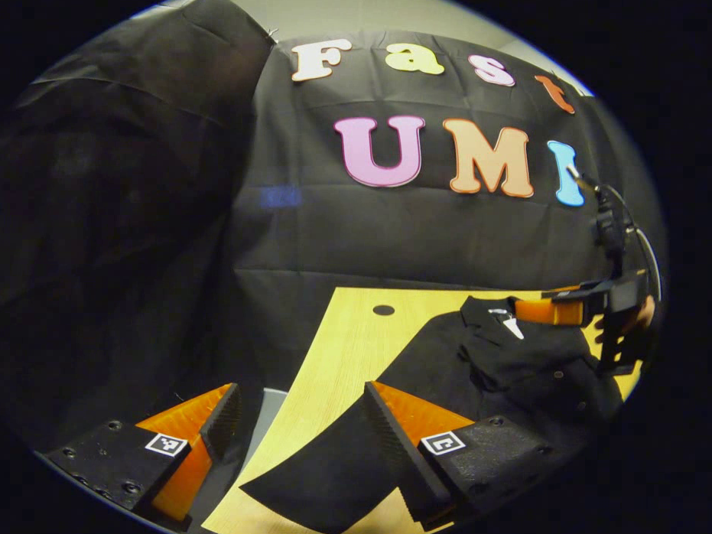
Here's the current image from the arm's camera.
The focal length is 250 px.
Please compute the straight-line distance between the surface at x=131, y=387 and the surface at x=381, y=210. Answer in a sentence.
They're about 34.1 in apart.
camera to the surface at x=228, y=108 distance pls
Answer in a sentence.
It's about 20.6 in away.
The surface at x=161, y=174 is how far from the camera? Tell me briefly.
Maybe 13.4 in.
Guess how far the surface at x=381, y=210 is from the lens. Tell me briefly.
30.6 in.
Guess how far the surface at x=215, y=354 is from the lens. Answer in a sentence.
The camera is 24.4 in from the surface at x=215, y=354.
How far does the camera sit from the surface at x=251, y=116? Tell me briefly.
Somewhere near 27.7 in.
